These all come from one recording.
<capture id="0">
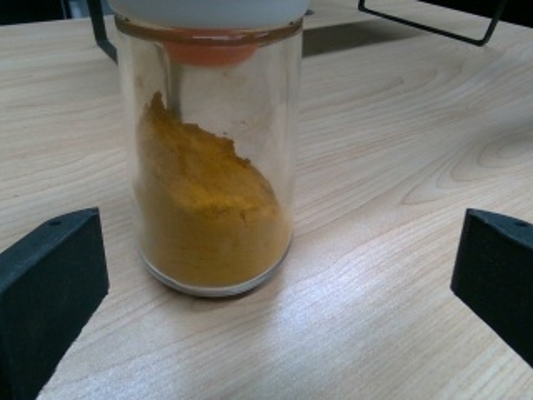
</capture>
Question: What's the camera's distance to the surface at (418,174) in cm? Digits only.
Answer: 20.8

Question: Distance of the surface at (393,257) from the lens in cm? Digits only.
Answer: 16.0

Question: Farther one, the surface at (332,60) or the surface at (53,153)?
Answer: surface at (332,60)

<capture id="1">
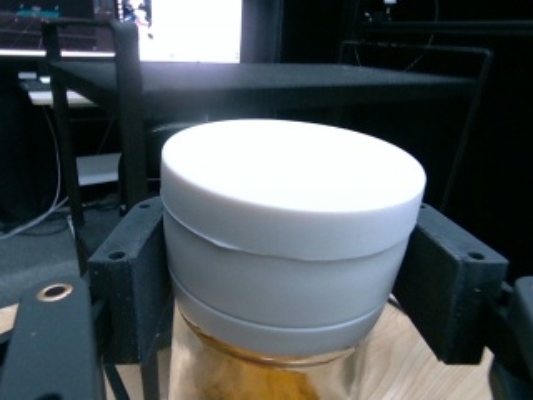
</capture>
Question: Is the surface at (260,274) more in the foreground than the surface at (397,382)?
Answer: yes

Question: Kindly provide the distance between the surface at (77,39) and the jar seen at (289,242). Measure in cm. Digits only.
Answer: 206.6

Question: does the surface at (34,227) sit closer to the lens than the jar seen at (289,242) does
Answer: no

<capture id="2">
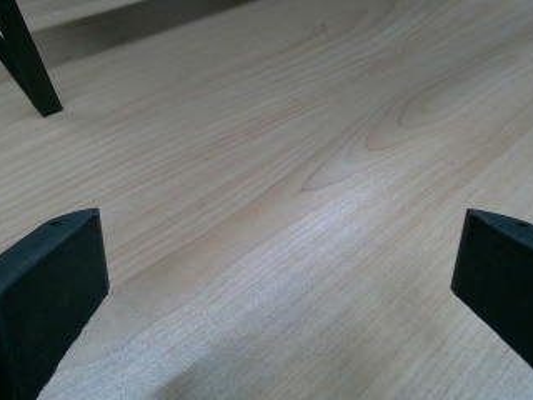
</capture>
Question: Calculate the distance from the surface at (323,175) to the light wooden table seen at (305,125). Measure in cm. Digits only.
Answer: 4.8

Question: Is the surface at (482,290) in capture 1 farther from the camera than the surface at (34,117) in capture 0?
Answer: no

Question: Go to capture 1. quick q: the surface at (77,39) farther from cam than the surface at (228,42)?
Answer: no

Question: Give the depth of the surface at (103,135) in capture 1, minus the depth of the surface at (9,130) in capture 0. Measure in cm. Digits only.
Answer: 183.6

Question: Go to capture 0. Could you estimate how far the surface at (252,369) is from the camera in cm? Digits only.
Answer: 11.8

